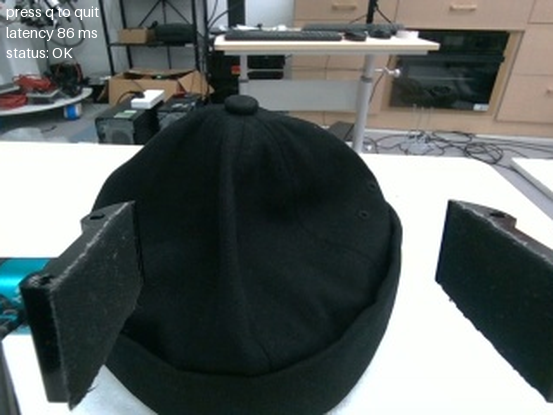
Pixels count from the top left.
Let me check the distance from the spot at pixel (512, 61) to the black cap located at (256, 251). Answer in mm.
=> approximately 2725 millimetres
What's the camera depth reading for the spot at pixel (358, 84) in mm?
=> approximately 1819 millimetres
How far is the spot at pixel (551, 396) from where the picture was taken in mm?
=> approximately 73 millimetres
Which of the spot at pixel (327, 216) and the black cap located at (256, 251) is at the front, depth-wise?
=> the black cap located at (256, 251)
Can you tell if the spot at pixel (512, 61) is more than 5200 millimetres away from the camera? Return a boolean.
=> false
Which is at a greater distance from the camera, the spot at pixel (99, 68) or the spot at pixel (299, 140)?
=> the spot at pixel (99, 68)
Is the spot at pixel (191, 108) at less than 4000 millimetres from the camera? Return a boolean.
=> true
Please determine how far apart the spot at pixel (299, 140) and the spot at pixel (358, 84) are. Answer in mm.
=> approximately 1757 millimetres
